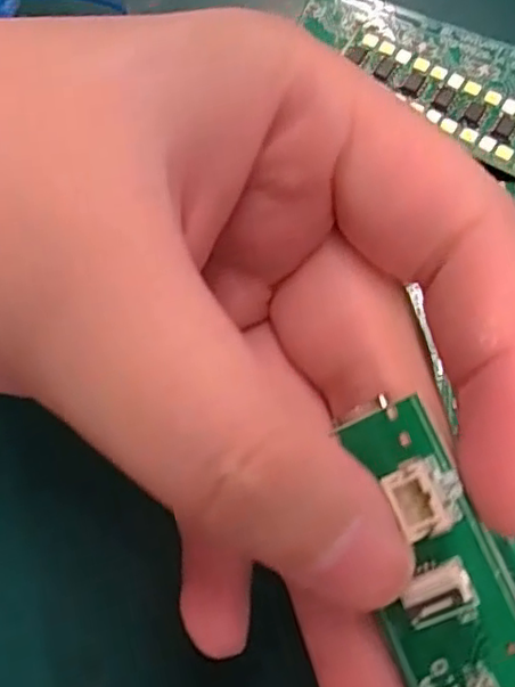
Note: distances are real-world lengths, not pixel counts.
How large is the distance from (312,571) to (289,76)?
0.202ft

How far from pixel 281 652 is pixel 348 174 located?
93 mm

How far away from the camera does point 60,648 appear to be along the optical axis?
5.96 inches

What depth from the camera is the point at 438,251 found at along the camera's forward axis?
0.314 ft

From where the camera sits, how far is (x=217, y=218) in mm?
96

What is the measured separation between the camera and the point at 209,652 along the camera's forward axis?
0.357ft

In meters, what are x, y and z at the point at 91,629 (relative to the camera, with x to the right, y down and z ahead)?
(-0.032, 0.055, 0.149)

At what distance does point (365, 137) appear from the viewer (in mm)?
94

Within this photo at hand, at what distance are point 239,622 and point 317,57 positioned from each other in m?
0.079

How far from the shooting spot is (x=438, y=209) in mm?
94

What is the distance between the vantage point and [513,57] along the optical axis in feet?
0.534

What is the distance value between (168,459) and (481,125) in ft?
0.376

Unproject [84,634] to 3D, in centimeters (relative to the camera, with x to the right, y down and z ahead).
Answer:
(-3.3, 5.6, 15.0)

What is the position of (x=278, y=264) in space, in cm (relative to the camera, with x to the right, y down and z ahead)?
(0.3, -1.2, 10.8)

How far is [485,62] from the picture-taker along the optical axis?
16.3 centimetres

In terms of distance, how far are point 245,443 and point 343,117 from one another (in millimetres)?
45

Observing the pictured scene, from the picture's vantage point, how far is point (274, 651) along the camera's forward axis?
0.143 metres
